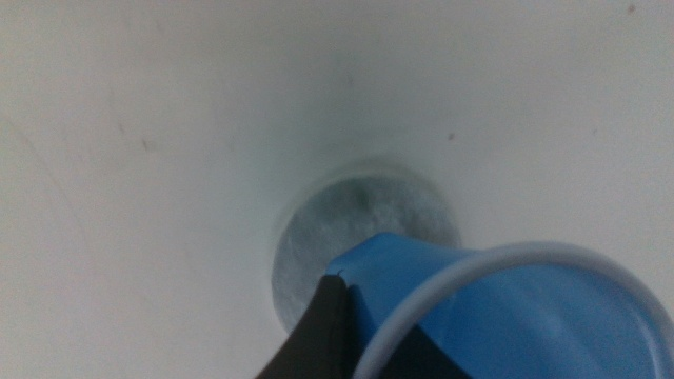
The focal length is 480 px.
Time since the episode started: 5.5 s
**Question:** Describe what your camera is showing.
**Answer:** A blue, open-topped object with a pale rim is close to the camera, next to dark gripper parts, with a round grey disc on a pale, speckled surface behind it.

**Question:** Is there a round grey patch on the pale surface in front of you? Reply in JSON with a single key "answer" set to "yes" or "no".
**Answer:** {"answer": "yes"}

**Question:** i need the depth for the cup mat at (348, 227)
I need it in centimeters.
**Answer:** 19.8

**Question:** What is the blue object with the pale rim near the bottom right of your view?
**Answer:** It looks like a blue cup with a pale rim.

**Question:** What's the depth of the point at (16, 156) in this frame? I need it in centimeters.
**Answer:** 17.7

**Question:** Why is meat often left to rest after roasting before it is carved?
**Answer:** Resting lets the juices settle back through the meat, so less runs out when it is cut.

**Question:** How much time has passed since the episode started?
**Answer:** 5.5 seconds have passed since the episode started.

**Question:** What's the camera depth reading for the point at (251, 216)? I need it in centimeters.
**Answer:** 19.4

